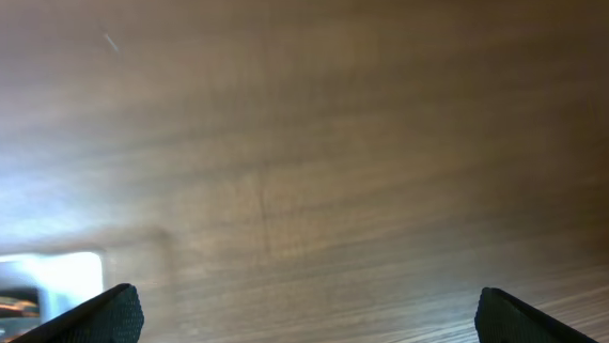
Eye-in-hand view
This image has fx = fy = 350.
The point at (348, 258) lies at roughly 38.4 cm from the camera.
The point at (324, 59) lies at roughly 40.2 cm from the camera.
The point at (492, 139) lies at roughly 40.2 cm from the camera.
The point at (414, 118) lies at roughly 40.0 cm from the camera.
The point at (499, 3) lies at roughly 41.6 cm from the camera.
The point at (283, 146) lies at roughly 39.1 cm from the camera.
